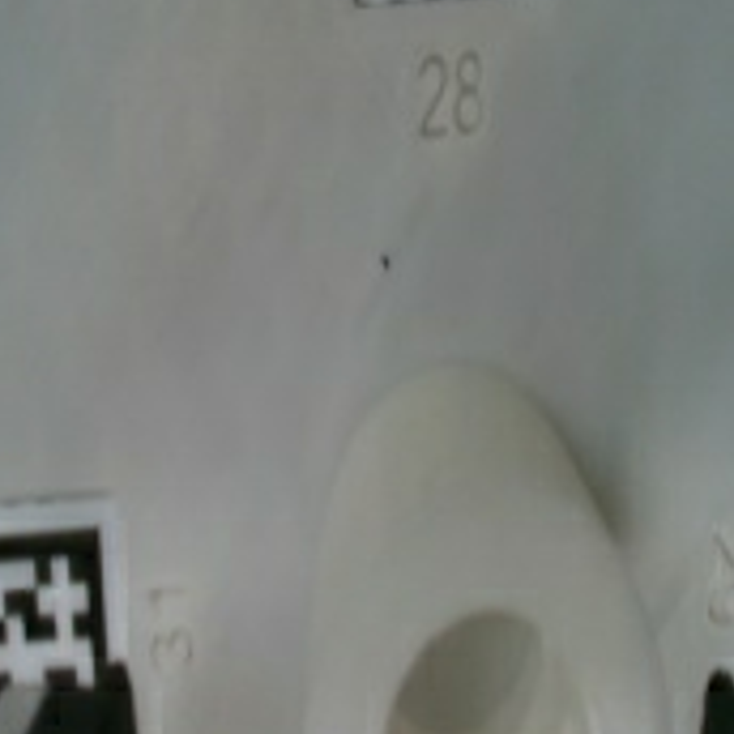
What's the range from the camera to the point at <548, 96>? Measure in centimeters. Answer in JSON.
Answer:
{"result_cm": 9.4}
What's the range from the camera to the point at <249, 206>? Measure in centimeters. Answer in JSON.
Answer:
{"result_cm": 9.5}
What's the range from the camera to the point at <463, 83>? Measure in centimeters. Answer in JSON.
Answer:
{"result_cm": 9.4}
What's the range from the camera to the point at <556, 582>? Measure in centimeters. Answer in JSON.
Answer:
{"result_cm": 7.8}
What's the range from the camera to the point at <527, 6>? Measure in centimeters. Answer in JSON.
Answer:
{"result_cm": 9.3}
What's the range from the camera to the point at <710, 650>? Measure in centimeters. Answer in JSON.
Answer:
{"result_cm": 10.7}
